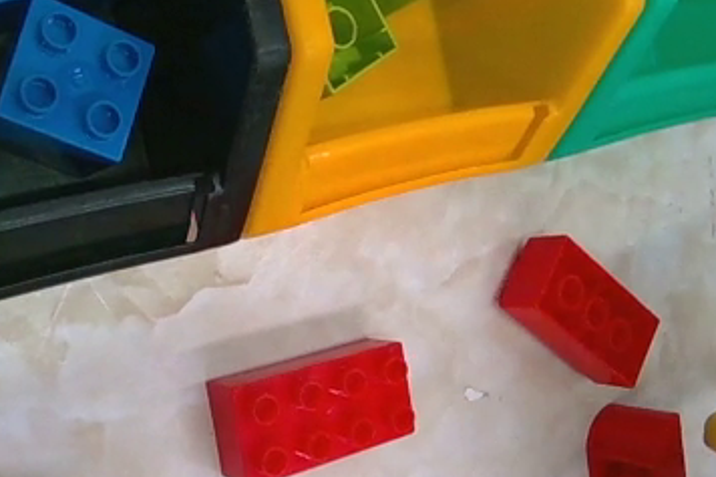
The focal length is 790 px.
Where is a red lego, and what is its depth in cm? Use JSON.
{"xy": [290, 417], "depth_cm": 24.3}
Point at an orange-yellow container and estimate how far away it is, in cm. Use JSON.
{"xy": [499, 57], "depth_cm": 26.9}
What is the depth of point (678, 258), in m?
0.36
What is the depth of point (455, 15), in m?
0.28
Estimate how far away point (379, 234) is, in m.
0.28
